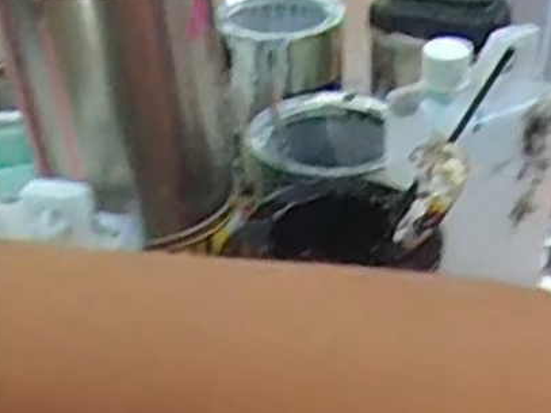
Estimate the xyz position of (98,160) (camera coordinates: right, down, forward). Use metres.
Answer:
(-0.089, -0.023, 0.464)

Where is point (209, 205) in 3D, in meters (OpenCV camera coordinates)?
(-0.037, 0.000, 0.513)

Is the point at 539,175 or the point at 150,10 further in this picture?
the point at 539,175

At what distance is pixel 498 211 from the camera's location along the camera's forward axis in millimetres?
527

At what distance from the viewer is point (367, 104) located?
621 mm

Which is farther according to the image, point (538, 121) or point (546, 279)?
point (546, 279)

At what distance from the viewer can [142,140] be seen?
1.555 ft

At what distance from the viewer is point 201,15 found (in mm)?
453

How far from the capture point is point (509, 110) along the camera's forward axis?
497 millimetres

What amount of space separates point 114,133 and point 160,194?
0.045 m

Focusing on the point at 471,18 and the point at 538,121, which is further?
the point at 471,18

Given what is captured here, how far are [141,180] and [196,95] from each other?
5.4 centimetres

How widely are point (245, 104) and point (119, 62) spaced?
1.018 ft

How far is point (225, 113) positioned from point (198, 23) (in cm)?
29.9

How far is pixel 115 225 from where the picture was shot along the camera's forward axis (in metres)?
0.437

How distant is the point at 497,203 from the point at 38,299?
0.400 m

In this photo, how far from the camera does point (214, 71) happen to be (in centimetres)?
48.8

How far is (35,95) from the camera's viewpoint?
455 millimetres

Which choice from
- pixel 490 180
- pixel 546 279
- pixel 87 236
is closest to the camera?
pixel 87 236

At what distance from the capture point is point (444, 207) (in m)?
0.453

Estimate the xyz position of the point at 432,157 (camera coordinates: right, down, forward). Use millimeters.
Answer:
(82, -25, 464)

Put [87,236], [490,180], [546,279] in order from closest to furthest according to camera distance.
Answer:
1. [87,236]
2. [490,180]
3. [546,279]

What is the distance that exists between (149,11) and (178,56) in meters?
0.033
